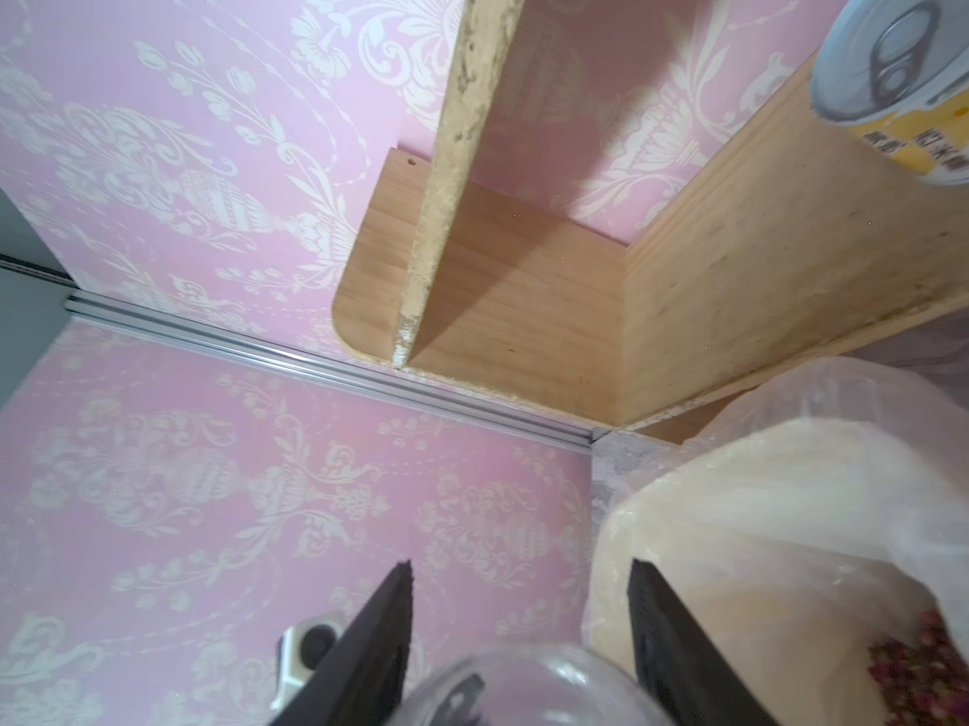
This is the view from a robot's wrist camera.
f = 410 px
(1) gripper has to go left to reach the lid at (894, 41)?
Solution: no
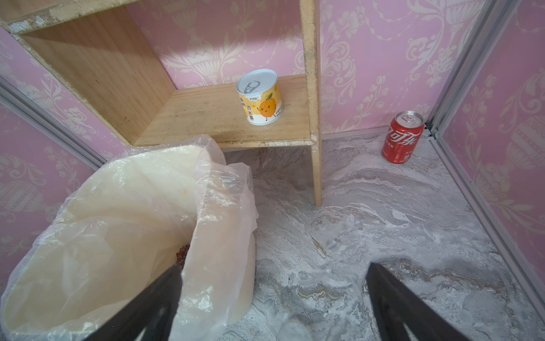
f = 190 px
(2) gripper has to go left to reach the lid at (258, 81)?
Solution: yes
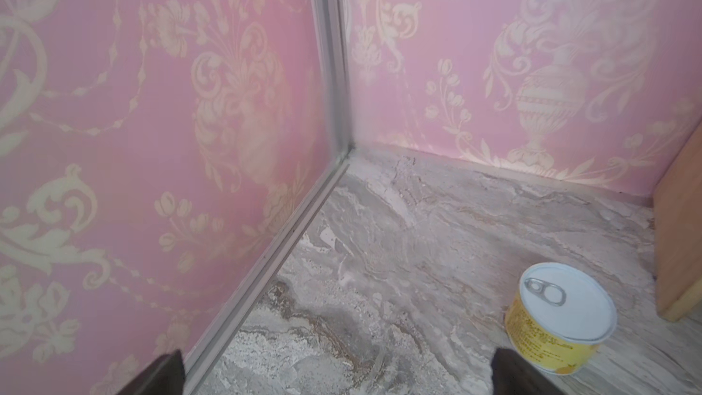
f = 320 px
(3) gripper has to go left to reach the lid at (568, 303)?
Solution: no
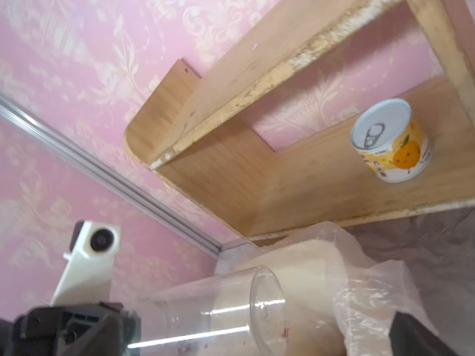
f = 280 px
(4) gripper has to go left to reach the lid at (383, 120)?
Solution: no
